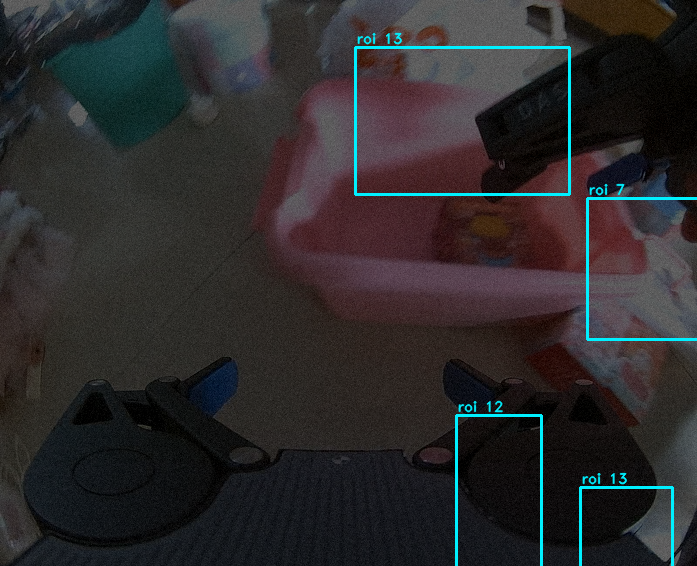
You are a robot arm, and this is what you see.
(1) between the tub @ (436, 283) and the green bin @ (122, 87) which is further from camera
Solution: The green bin.
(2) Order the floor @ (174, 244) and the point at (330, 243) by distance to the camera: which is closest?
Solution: The point at (330, 243).
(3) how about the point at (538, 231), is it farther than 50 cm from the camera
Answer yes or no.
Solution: No.
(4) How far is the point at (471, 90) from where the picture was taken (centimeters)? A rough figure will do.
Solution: 23 cm.
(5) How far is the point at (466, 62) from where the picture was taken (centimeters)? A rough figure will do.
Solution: 31 cm.
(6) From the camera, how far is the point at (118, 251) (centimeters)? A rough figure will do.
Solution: 38 cm.
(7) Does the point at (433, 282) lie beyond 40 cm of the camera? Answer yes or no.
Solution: No.
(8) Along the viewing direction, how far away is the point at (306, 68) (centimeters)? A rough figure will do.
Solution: 52 cm.
